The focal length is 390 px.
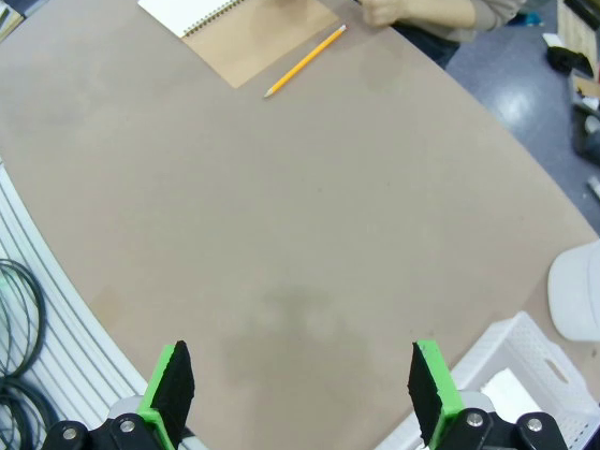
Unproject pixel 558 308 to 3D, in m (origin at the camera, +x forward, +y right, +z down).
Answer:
(0.427, 0.340, 0.107)

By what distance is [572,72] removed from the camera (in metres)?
1.539

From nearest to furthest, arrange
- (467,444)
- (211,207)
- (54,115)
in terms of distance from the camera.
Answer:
1. (467,444)
2. (211,207)
3. (54,115)

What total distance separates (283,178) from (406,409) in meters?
0.323

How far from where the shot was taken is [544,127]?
152.3 centimetres

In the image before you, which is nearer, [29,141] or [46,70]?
[29,141]

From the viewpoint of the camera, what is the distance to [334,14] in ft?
1.828

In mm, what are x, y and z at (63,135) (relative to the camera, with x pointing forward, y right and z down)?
(501, -353, -137)

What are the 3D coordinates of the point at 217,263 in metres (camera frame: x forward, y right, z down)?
(0.462, -0.100, 0.046)

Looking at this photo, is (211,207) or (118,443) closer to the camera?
(118,443)

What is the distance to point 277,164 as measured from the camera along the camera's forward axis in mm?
493

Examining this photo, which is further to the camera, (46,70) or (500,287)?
(46,70)

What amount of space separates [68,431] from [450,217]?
0.480 metres

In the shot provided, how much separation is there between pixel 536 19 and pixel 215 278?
2.182m

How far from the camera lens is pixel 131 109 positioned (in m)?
0.511

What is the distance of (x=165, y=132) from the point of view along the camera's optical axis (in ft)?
1.648

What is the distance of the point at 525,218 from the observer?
1.584 feet

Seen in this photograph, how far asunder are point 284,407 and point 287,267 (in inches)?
6.55

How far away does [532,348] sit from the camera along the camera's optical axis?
0.394 m

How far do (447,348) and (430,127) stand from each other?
0.971ft

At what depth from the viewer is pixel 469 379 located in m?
0.367

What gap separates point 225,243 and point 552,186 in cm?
47.3

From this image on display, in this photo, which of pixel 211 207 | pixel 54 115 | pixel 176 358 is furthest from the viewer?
pixel 54 115
